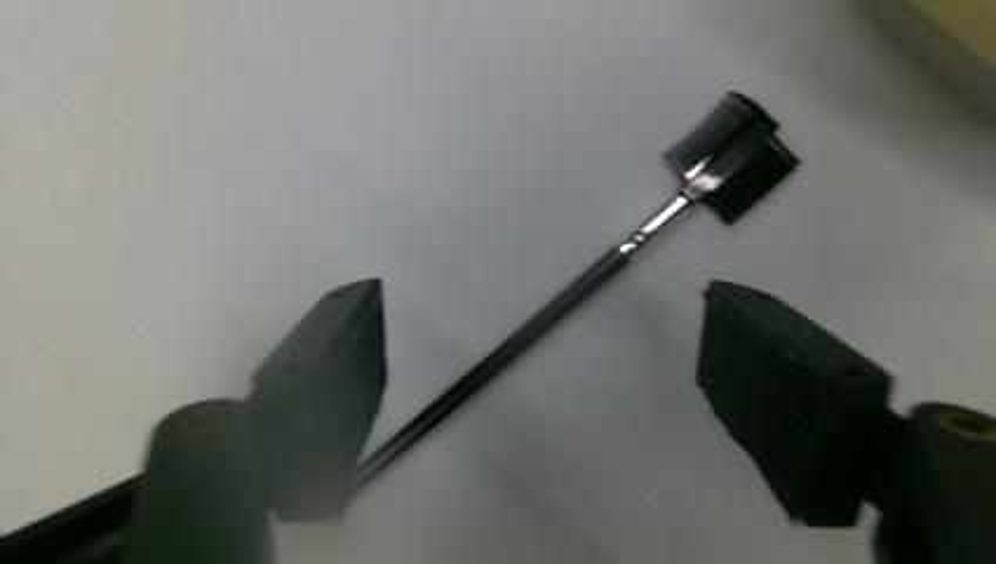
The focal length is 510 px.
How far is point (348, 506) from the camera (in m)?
0.154
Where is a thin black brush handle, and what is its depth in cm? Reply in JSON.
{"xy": [600, 273], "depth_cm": 13.8}
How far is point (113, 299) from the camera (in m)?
0.170
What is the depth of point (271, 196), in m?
0.158
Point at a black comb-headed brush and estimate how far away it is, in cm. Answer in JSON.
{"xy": [731, 160], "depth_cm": 13.0}
